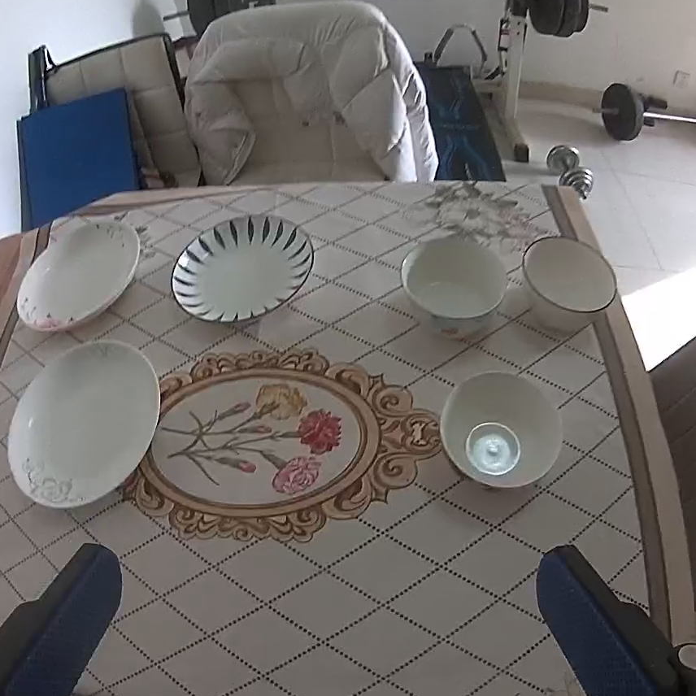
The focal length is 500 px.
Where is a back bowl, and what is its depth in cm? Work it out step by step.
Position in the image: (454, 286)
Edge pixels: (420, 242), (489, 315)
Span in pixels = √((489 − 420)² + (315 − 242)²) = 100 px
Real span ≈ 11.2 cm
Distance from the camera = focal length × real span ÷ span in pixels = 500 × 11.2 ÷ 100 = 56.0 cm
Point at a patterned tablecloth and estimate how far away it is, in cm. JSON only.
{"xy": [300, 585], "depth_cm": 41.7}
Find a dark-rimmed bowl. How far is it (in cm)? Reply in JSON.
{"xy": [568, 280], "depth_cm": 52.2}
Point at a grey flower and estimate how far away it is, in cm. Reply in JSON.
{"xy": [84, 423], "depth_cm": 52.0}
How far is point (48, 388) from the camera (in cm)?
54.6
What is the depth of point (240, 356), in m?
0.535
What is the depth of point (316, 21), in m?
0.824
